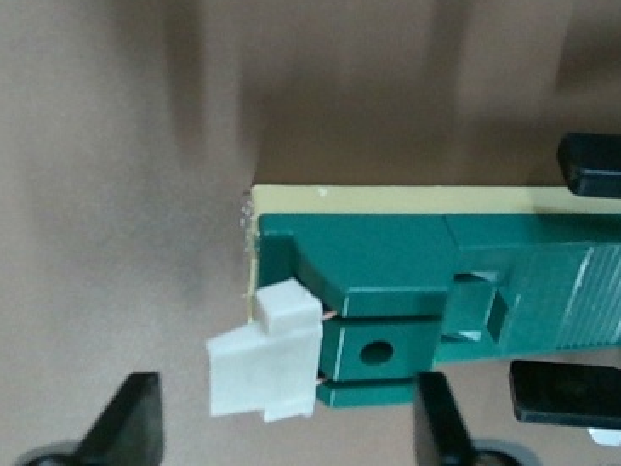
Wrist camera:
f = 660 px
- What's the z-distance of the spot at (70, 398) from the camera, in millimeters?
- 229 millimeters
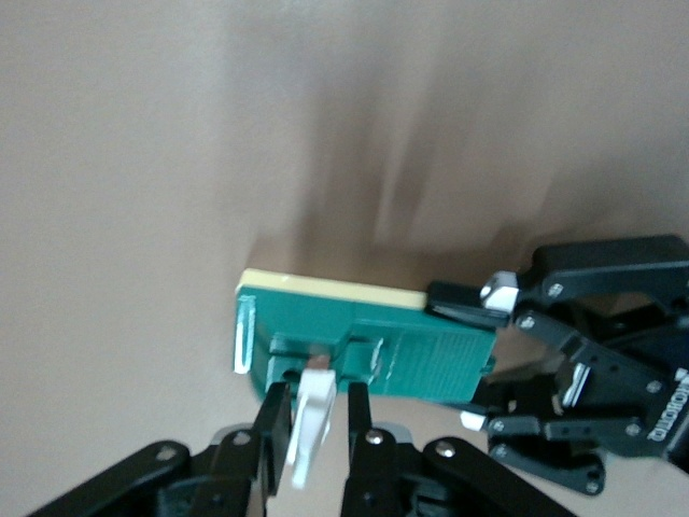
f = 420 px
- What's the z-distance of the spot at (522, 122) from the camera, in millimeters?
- 172 millimeters
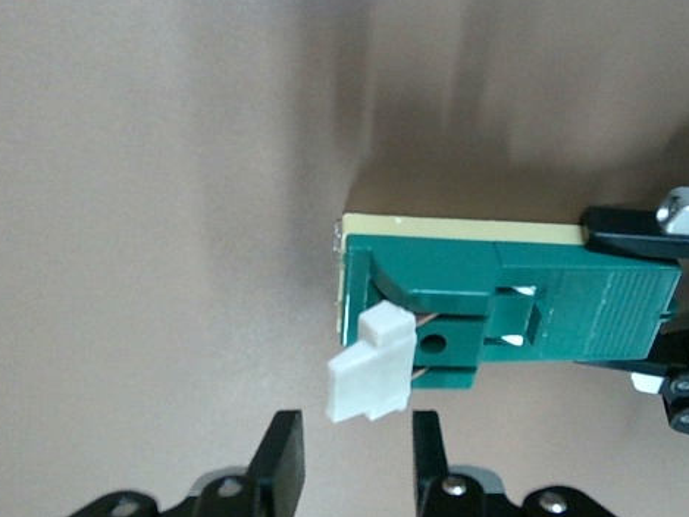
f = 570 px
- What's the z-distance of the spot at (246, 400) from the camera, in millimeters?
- 258 millimeters
